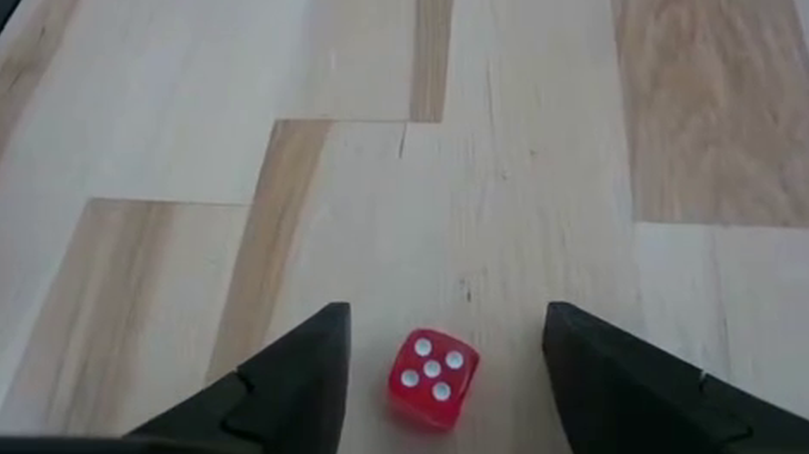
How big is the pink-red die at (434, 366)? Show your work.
Real size ≈ 1.6 cm
Endpoints: (415, 419), (446, 335)
Apparent size = √((446 − 415)² + (419 − 335)²) = 90 px
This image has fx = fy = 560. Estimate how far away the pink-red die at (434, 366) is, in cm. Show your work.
Depth = focal length × real size ÷ apparent size = 560 × 1.6 ÷ 90 = 10.0 cm
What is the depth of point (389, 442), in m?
0.106
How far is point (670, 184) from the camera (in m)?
0.123
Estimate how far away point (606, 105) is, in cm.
13.4
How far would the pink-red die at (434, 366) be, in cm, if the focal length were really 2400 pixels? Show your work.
Depth = focal length × real size ÷ apparent size = 2400 × 1.6 ÷ 90 = 42.7 cm
